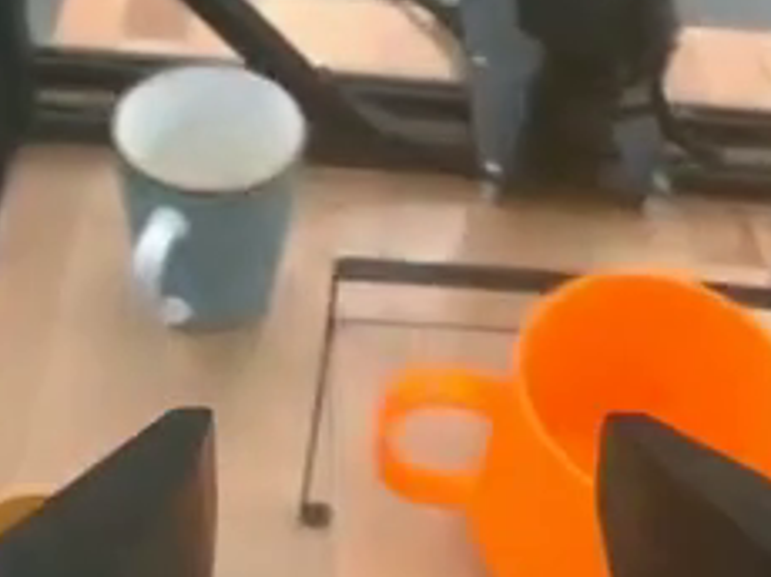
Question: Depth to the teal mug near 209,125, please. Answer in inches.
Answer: 21 inches

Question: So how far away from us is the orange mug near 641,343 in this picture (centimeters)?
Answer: 34 centimeters

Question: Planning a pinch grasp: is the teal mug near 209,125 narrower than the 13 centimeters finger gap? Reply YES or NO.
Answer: YES

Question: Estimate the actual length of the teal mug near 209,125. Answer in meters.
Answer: 0.14 meters

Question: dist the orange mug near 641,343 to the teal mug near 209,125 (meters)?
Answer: 0.27 meters

